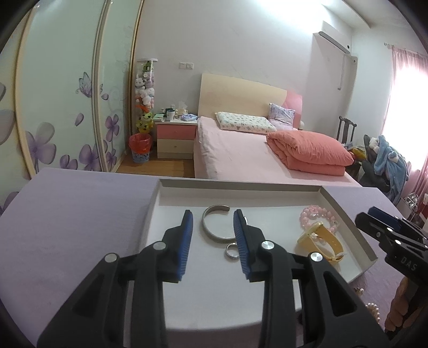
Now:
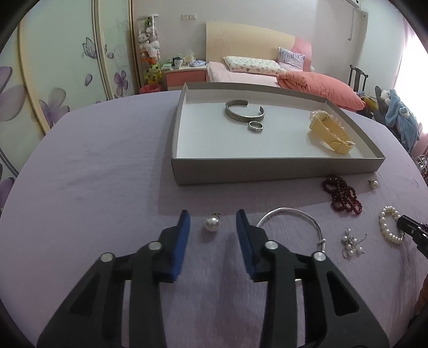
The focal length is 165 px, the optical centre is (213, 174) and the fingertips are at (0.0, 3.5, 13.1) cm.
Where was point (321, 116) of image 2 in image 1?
[313, 229]
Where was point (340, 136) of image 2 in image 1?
[331, 244]
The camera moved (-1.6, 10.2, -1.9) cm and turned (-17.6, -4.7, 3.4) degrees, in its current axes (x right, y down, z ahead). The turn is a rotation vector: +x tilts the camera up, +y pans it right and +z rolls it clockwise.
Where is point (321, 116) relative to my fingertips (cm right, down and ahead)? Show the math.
Same point in image 1: (313, 229)
Lens distortion: too large to triangulate
Estimated depth ~ 21.2 cm
Right of the camera ~ 17.4 cm
Down from the camera ~ -9.5 cm
From the fingertips = (right, down, depth) - fingertips = (17.4, -9.5, 21.2) - (0.0, 3.5, 13.1) = (17.4, -13.0, 8.1) cm
Would the fingertips close on that exact spot? no
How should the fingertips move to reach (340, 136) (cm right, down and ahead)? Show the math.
Same point in image 1: (331, 244)
Lens distortion: too large to triangulate
Estimated depth ~ 21.8 cm
Right of the camera ~ 22.1 cm
Down from the camera ~ -6.8 cm
From the fingertips = (right, down, depth) - fingertips = (22.1, -6.8, 21.8) - (0.0, 3.5, 13.1) = (22.1, -10.3, 8.7) cm
Would the fingertips close on that exact spot? no
